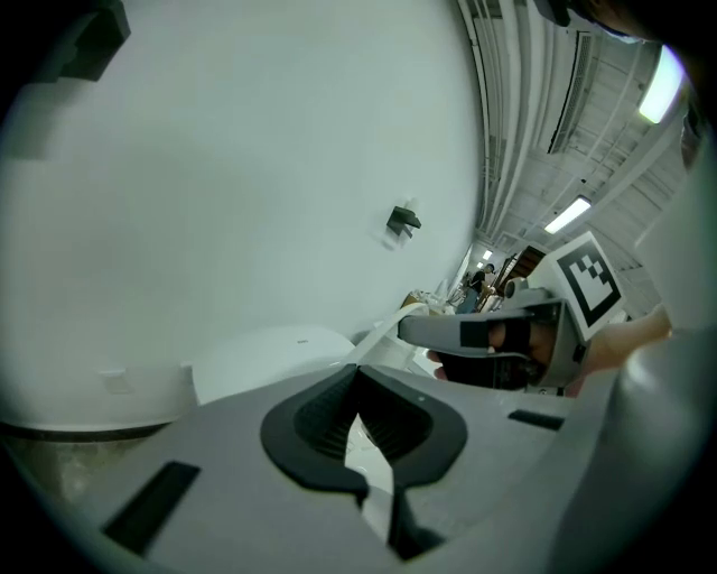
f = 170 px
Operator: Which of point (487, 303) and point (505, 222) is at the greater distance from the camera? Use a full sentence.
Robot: Comparing point (505, 222) and point (487, 303), the more distant object is point (487, 303).
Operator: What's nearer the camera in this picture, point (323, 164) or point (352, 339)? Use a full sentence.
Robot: Comparing point (323, 164) and point (352, 339), the smaller distance from the camera belongs to point (323, 164).
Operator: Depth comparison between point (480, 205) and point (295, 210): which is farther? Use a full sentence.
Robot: Measured from the camera, the farther of point (480, 205) and point (295, 210) is point (480, 205).
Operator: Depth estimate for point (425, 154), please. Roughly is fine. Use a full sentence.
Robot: The camera is separated from point (425, 154) by 700 mm.
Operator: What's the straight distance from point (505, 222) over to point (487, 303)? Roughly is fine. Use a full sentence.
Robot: The straight-line distance between point (505, 222) and point (487, 303) is 2154 mm.
